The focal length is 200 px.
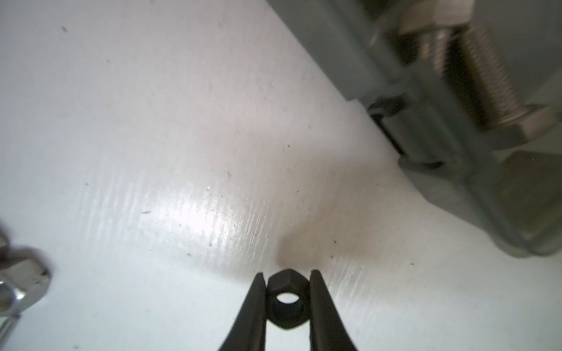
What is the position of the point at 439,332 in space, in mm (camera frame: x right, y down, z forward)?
(94, 95, 123)

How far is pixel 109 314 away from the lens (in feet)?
0.363

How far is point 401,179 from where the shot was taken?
0.353 ft

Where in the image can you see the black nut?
(285, 299)

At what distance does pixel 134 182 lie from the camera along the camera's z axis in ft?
0.328

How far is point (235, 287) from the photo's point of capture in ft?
0.371

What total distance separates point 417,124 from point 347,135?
43 millimetres

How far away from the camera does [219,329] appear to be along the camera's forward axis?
116 millimetres

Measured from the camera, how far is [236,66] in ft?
0.308

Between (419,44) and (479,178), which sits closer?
(479,178)

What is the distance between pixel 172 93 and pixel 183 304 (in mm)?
108

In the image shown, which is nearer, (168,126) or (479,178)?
(479,178)

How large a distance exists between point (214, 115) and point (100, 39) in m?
0.058

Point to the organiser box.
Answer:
(328, 45)

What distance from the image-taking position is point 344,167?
4.14 inches

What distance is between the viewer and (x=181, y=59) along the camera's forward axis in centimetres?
9.2

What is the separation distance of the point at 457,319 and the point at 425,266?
1.66 inches

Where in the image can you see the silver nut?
(24,274)

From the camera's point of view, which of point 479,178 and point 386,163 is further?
point 386,163

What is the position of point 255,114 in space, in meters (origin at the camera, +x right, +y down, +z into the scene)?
(-0.016, -0.026, 0.098)
